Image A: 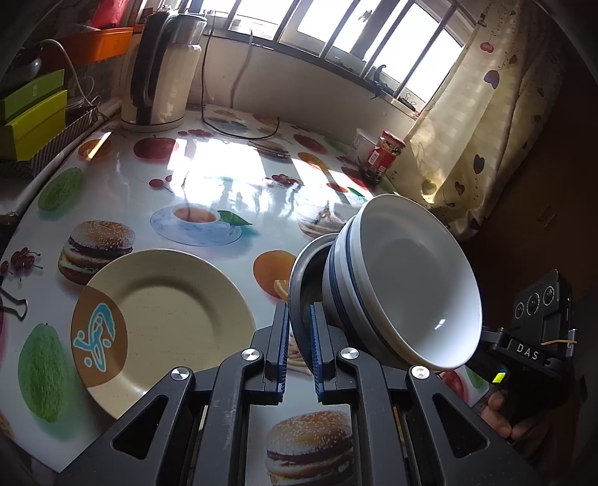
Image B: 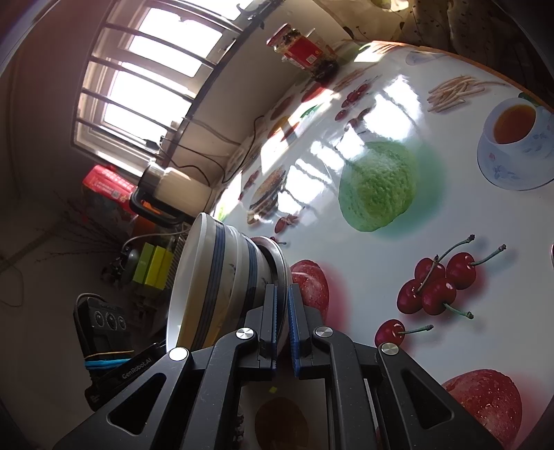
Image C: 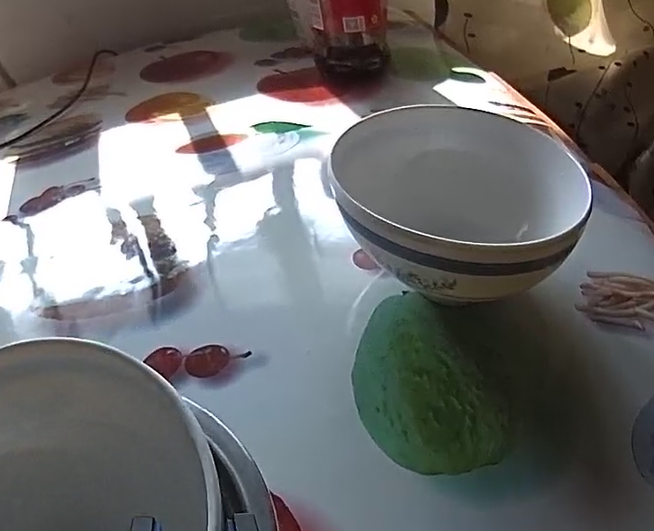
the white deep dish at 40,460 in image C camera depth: 14.1cm.
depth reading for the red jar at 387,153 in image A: 47.5cm.
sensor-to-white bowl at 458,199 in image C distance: 25.8cm.
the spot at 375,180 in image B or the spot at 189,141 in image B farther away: The spot at 189,141 in image B.
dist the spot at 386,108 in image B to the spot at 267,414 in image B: 29.9cm.
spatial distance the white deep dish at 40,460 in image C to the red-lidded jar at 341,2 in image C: 39.2cm.
